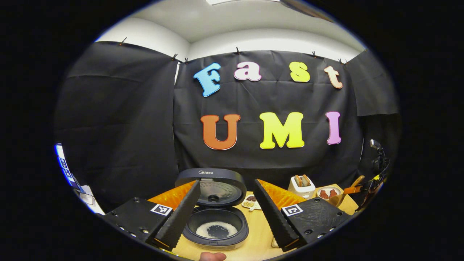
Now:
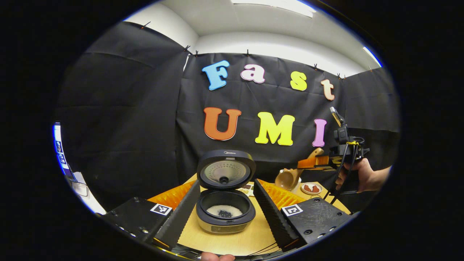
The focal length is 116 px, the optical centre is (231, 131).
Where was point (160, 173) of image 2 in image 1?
[165, 187]
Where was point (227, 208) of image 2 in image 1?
[224, 226]
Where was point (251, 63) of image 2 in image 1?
[243, 61]
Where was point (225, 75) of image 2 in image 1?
[218, 78]
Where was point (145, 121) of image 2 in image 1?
[142, 137]
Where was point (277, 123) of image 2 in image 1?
[283, 123]
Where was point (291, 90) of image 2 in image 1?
[293, 83]
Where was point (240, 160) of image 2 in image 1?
[221, 180]
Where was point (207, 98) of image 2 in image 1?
[203, 106]
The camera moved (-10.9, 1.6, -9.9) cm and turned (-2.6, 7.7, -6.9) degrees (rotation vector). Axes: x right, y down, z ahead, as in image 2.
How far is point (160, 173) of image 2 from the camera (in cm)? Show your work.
Same point in image 1: (165, 187)
Lens distortion: too large to triangulate
Depth ≈ 78.8 cm
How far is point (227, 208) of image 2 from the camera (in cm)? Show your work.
Same point in image 1: (224, 226)
Lens distortion: too large to triangulate
Depth ≈ 43.8 cm
